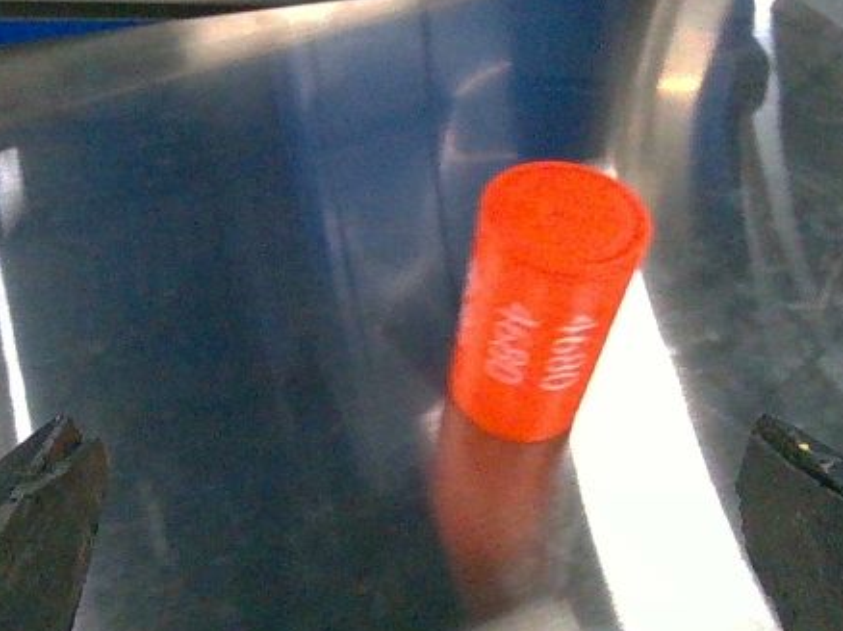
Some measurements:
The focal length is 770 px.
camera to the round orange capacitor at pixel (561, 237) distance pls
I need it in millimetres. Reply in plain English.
The estimated depth of the round orange capacitor at pixel (561, 237) from the camera is 213mm.
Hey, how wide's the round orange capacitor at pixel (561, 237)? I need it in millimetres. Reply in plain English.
To grasp the round orange capacitor at pixel (561, 237), the gripper must open about 42mm.
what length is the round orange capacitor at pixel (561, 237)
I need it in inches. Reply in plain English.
The span of the round orange capacitor at pixel (561, 237) along its longest direction is 3.7in.
